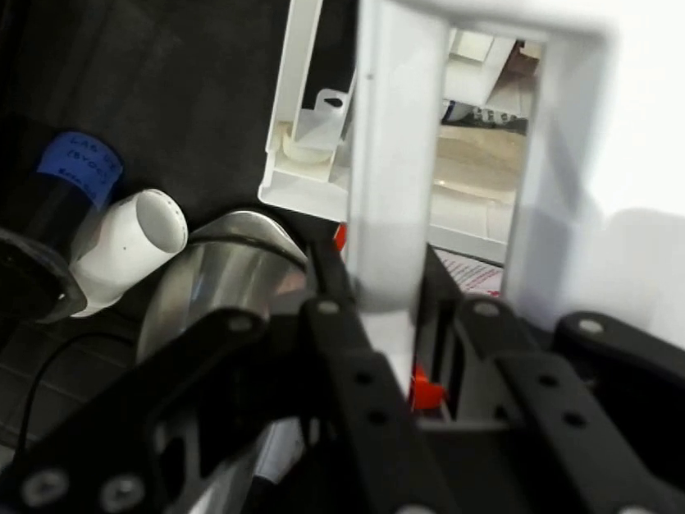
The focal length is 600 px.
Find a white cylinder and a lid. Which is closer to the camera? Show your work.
White cylinder: at (134, 247), depth ≈ 44.3 cm
Lid: at (668, 135), depth ≈ 11.9 cm
Comparison: 11.9 < 44.3
Closer: lid
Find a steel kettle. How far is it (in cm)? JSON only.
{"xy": [231, 275], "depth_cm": 46.5}
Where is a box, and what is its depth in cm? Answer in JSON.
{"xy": [306, 197], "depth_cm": 40.2}
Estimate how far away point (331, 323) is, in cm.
12.1
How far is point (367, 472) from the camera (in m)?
0.074
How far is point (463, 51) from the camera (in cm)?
30.4
